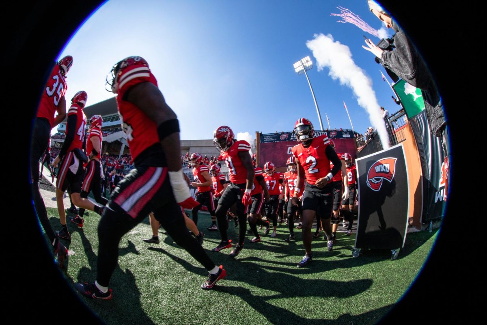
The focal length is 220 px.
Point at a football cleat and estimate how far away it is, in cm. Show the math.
Location: (92, 291)
Edge pixels: (74, 285), (111, 297)
Span in the image = sqrt((111 - 74)^2 + (297 - 285)^2) = 39 px
Actual span: about 26.7 cm
Distance from the camera = focal length * actual span / span in the image = 220 * 26.7 / 39 = 150.6 cm
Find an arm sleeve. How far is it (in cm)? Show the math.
Location: (69, 134)
Edge pixels: (61, 157), (74, 114)
Span in the image = sqrt((74 - 61)^2 + (157 - 114)^2) = 45 px
Actual span: about 49.3 cm
Distance from the camera = focal length * actual span / span in the image = 220 * 49.3 / 45 = 241.0 cm
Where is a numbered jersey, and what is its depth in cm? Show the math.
Location: (133, 114)
Edge pixels: (132, 65), (136, 158)
Span in the image = sqrt((136 - 132)^2 + (158 - 65)^2) = 93 px
Actual span: about 64.7 cm
Distance from the camera = focal length * actual span / span in the image = 220 * 64.7 / 93 = 153.1 cm
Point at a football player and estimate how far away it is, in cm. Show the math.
Location: (145, 176)
Edge pixels: (110, 297), (145, 61)
Span in the image = sqrt((145 - 110)^2 + (297 - 61)^2) = 239 px
Actual span: about 158.5 cm
Distance from the camera = focal length * actual span / span in the image = 220 * 158.5 / 239 = 145.9 cm
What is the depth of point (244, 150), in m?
3.287
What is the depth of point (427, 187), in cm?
245.7
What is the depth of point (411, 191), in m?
2.530
